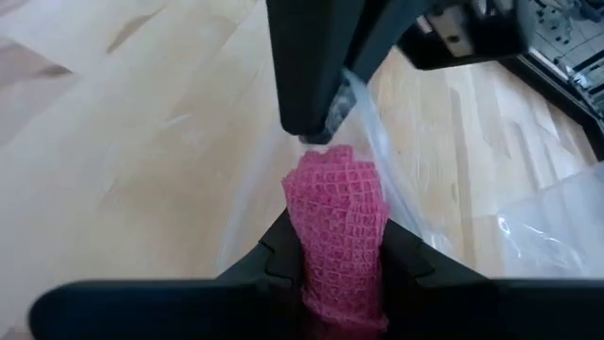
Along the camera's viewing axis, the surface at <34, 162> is 122 millimeters out.
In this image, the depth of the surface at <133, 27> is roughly 175 millimeters.
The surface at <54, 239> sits 114 millimeters from the camera.
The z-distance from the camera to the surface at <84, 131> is 137 millimeters.
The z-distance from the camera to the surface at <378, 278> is 75 millimeters.
